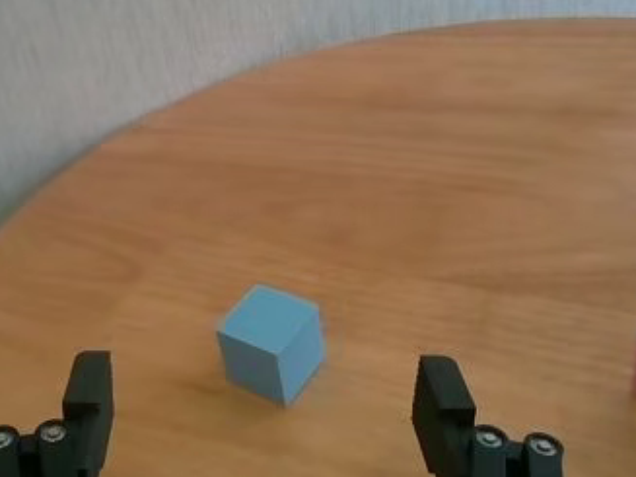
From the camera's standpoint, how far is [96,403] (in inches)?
5.97

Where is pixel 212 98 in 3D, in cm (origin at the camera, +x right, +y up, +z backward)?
(-7.6, 10.1, -54.0)

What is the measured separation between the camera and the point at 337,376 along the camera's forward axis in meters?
0.320

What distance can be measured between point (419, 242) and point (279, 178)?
10.1 centimetres

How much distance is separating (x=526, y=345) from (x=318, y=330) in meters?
0.084

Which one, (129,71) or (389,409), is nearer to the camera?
(389,409)

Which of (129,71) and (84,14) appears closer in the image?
(84,14)

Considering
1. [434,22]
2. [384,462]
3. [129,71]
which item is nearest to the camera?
[384,462]

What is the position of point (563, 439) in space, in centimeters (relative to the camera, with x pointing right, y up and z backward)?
(8.5, -7.0, -28.8)

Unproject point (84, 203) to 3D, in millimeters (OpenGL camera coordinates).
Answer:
(-141, 21, -448)

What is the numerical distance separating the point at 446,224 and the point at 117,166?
0.699 feet

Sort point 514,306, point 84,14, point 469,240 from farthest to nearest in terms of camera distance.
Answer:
1. point 84,14
2. point 469,240
3. point 514,306

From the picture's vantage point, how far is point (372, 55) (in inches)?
22.23

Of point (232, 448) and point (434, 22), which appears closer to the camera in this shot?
point (232, 448)

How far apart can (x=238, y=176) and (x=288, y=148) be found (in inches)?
1.55

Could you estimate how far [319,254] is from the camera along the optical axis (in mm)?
385

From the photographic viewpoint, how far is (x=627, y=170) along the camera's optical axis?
1.359 feet

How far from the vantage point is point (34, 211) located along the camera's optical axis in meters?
0.446

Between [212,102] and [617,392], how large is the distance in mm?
333

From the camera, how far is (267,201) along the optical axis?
1.406 feet

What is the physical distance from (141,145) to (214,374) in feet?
0.723

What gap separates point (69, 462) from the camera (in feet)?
0.440

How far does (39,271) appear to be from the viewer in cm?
39.8
